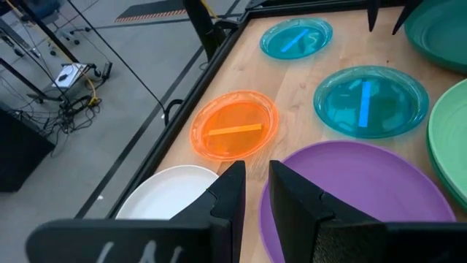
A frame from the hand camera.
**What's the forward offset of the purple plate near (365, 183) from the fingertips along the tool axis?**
15.8cm

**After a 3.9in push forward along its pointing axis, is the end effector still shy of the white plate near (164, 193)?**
yes

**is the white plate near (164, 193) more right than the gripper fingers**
no

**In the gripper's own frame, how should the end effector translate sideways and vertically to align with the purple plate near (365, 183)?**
15.0cm right; 10.2cm down

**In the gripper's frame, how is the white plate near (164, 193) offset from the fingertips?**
12.2cm left; 15.7cm down; 21.8cm forward

